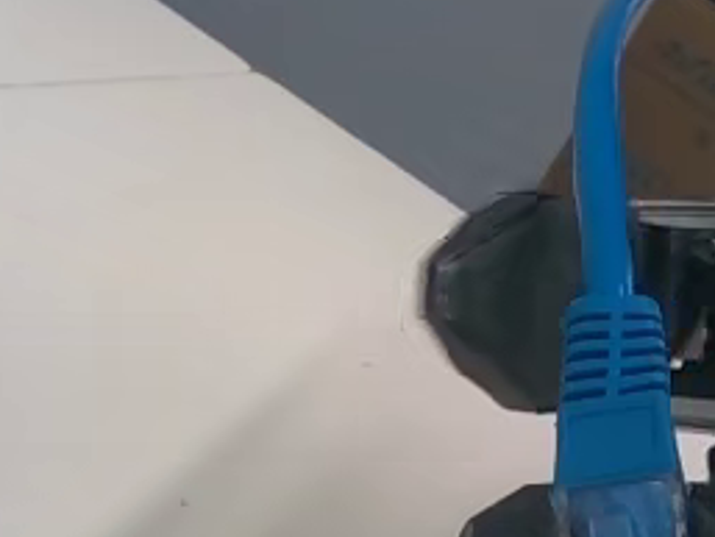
- Say the depth of point (463, 360). No need to be exact.
- Depth: 140 mm.
- Tell me the distance between point (463, 360) and point (226, 404). No need to be exact.
- I get 210 mm.
- Need depth of point (173, 474) from the camera. No need to be exact.
- Roughly 301 mm from the viewpoint.
- which one is more distant point (226, 404) or point (299, 121)
- Point (299, 121) is more distant.
- Work out how far point (204, 429) is from the camera's viewpoint. No need to be exact.
- I'd estimate 324 mm.
- Determine the distance from point (204, 429) to point (173, 474). No need to be exact.
- The distance is about 25 mm.
- depth of point (304, 479)
No need to be exact.
- It's about 327 mm away.
- Give me the direct distance from point (304, 479) to point (318, 438). No need to be exact.
- Approximately 25 mm.
